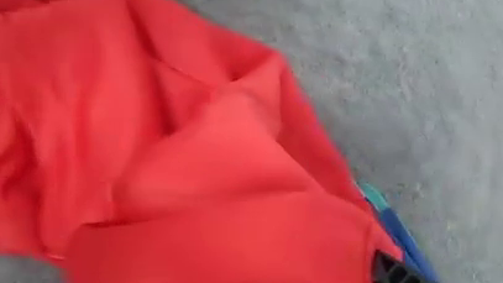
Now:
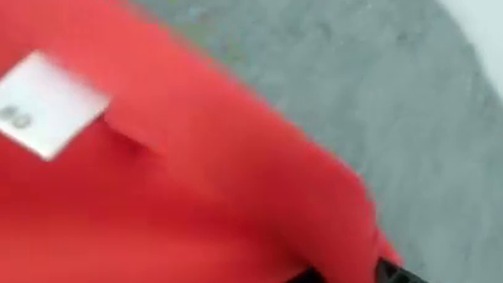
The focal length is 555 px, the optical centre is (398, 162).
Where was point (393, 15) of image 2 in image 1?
out of view
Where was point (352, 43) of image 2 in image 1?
out of view
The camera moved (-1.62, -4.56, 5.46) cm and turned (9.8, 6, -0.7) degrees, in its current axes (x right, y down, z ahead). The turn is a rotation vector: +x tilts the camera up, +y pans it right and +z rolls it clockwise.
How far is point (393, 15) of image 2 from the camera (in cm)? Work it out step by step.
In image 1: out of view, so can't triangulate
Depth ~ 34.7 cm
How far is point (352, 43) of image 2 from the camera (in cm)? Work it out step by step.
In image 1: out of view, so can't triangulate
Depth ~ 32.3 cm
